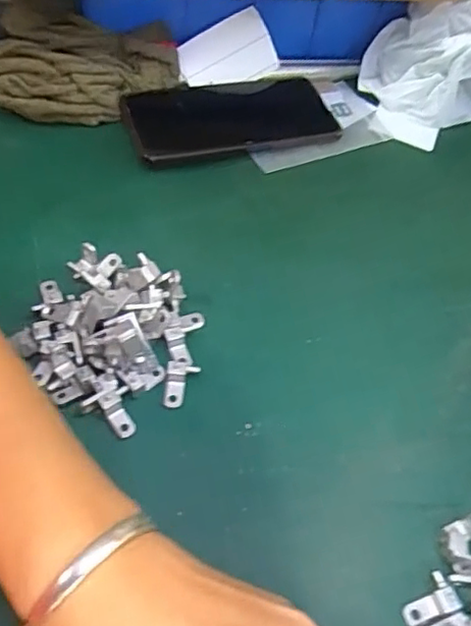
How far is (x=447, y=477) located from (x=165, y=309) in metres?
0.175

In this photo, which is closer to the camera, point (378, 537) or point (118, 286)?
point (378, 537)

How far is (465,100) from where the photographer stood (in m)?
0.474

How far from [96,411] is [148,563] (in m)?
0.124

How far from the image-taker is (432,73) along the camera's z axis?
0.467m

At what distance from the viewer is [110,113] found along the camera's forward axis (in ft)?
1.504

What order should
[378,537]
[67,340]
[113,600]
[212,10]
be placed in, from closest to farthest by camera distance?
[113,600] → [378,537] → [67,340] → [212,10]

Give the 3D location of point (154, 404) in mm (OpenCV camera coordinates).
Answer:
(-43, 48, 328)

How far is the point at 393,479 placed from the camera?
31.8 cm

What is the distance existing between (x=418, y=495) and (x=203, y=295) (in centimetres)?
16.3

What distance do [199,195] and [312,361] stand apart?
0.473 ft

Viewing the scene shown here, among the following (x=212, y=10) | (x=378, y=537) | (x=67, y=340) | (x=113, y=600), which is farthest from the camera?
(x=212, y=10)

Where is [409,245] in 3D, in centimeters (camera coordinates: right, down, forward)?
(11.7, -4.6, 40.9)

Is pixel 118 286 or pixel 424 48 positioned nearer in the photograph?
pixel 118 286

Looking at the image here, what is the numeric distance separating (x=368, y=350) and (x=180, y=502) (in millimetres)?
139

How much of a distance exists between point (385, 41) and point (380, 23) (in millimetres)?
15

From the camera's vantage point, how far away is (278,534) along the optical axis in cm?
29.7

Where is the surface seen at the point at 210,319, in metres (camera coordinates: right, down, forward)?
(-0.015, 0.003, 0.364)

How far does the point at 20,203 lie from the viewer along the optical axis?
40.3cm

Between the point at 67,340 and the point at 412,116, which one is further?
the point at 412,116

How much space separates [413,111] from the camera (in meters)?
0.486

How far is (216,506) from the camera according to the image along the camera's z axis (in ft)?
0.992

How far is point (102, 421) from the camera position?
31.9 cm
